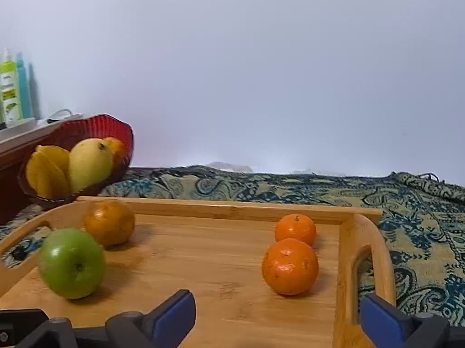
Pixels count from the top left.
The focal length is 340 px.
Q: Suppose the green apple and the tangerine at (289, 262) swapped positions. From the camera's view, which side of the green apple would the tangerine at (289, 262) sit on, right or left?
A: Left
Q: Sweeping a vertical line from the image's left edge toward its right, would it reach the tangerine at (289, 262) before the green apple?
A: No
